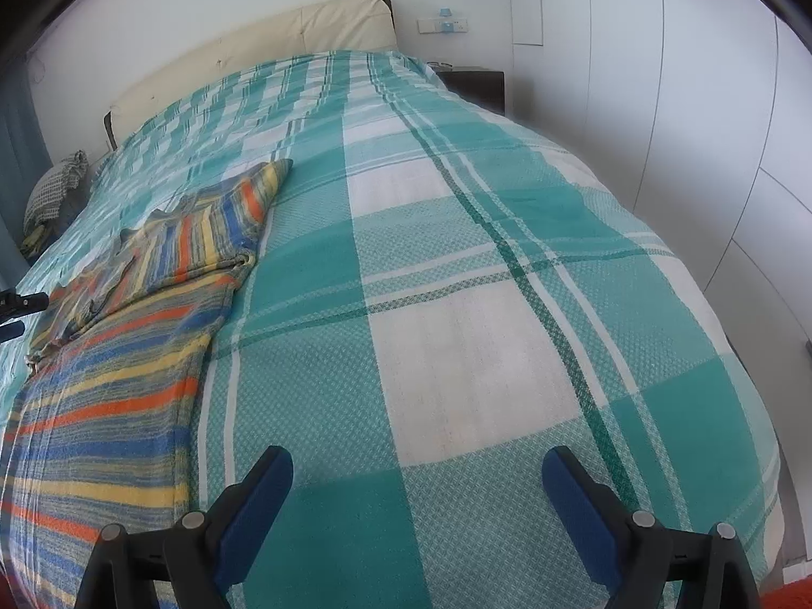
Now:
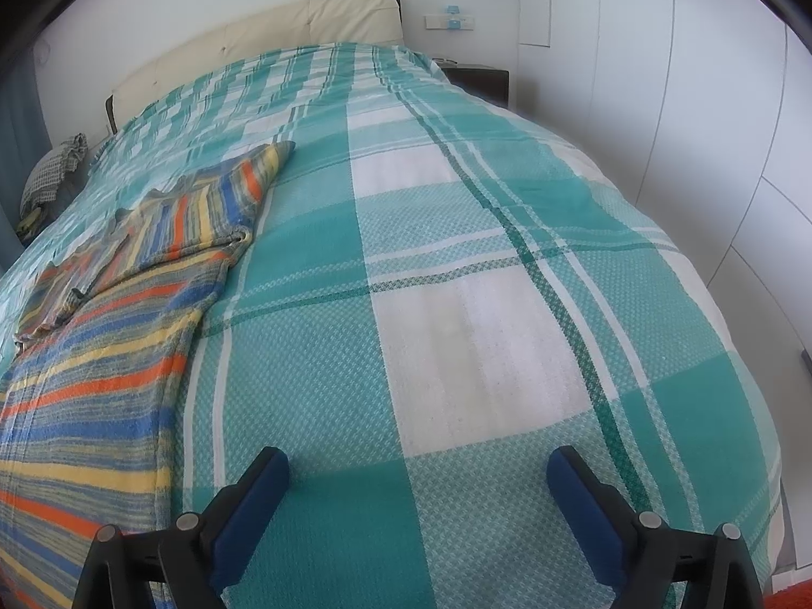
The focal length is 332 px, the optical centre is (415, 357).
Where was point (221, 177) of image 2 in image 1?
[222, 197]
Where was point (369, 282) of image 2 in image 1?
[367, 303]
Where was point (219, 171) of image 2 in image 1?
[220, 190]
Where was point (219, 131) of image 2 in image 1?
[218, 146]
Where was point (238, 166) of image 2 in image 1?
[238, 186]
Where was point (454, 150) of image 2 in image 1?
[447, 163]
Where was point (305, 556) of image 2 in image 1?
[313, 560]
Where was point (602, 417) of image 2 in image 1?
[592, 423]
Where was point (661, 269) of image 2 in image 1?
[652, 275]
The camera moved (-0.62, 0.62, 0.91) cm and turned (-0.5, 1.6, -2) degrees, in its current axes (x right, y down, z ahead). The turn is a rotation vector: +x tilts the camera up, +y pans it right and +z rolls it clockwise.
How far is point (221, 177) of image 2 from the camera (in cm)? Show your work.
Match in image 1: (222, 197)
Lens distortion: too large to triangulate
Estimated depth ≈ 27.1 cm
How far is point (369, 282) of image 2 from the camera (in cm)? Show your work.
Match in image 1: (367, 303)
Lens distortion: small
Without the rotation = (367, 303) rotated by (0.5, -1.6, 2) degrees = (359, 298)
Shift in y = 298 - 282 = 16 px
Pixels from centre = 298 - 357 = -59 px
Depth = (focal length * move down - pixels from centre * move ahead) / shift = (332 * 0.62 - (-59) * 0.91) / 16 = (205.84 - (-53.69)) / 16 = 259.53 / 16 = 16.2 cm
